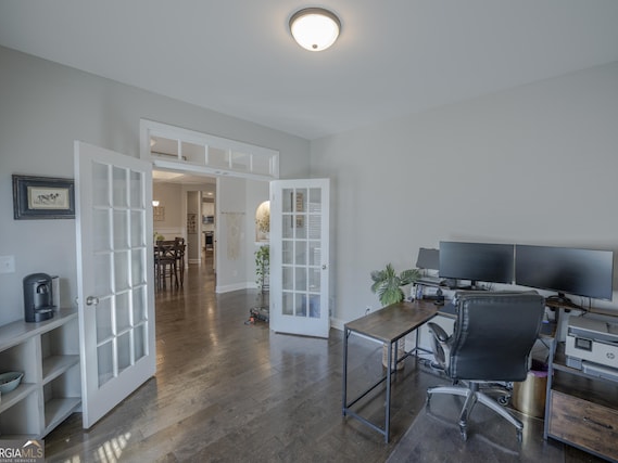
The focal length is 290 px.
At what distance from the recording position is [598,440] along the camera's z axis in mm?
1812

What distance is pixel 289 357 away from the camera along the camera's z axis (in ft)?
11.0

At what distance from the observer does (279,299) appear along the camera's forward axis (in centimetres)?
409

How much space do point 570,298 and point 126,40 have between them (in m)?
4.01

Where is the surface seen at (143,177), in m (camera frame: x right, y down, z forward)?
(-1.52, -0.50, 2.75)

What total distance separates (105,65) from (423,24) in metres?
2.47

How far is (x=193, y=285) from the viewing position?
22.9ft

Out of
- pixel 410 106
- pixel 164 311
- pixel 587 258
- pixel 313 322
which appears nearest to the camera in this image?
pixel 587 258

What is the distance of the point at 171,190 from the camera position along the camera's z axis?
9883mm

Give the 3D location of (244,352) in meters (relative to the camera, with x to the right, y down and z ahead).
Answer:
(-0.75, 1.44, 3.47)

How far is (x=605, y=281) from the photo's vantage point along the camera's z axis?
2.02 meters

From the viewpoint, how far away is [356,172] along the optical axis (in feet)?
13.0

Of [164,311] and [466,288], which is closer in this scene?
[466,288]

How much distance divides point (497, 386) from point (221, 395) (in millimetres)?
2582

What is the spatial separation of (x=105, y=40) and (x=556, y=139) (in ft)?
12.0

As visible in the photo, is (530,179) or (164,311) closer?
(530,179)

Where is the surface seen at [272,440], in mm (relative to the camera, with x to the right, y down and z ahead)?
(-260, 1500, 2088)

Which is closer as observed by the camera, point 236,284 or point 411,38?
point 411,38

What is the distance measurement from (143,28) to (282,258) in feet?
9.29

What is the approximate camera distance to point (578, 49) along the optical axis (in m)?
2.03

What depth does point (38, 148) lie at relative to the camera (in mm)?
2328

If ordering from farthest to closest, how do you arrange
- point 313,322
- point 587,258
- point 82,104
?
point 313,322 > point 82,104 > point 587,258

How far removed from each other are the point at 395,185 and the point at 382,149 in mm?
519
